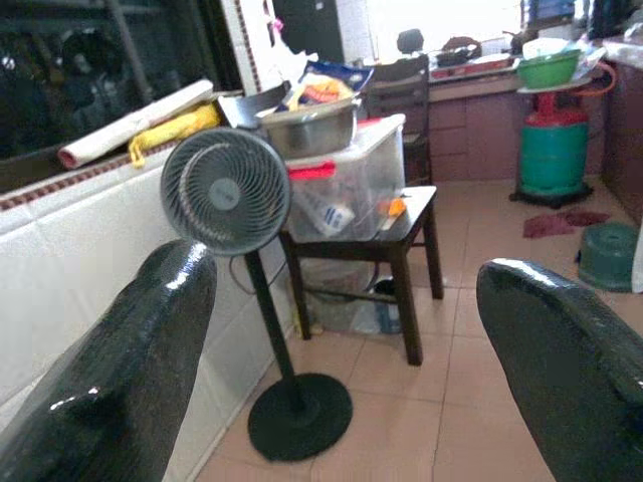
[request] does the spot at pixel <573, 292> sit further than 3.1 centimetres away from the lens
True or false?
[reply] true
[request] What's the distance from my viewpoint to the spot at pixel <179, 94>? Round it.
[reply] 98 centimetres
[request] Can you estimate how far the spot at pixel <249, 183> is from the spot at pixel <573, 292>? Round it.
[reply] 72 centimetres
